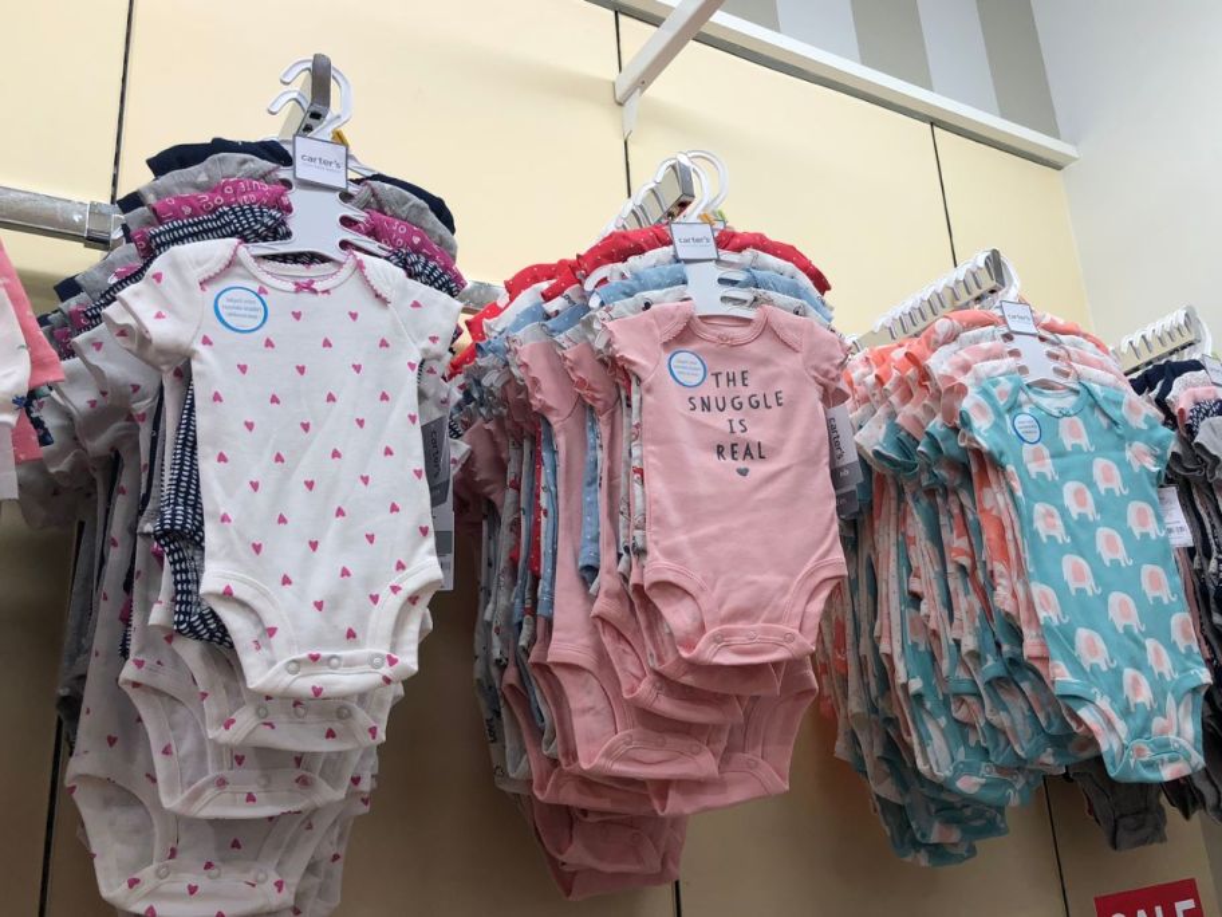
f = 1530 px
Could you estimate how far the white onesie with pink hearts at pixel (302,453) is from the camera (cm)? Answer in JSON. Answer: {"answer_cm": 113.8}
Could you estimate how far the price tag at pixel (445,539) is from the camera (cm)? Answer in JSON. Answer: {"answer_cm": 124.1}
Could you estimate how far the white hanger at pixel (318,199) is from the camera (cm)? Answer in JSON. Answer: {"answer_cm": 124.3}
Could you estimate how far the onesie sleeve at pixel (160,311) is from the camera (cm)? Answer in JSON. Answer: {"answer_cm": 113.0}
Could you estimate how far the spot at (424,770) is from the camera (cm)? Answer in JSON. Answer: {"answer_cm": 152.3}
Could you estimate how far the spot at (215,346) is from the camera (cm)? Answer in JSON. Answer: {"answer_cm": 113.8}
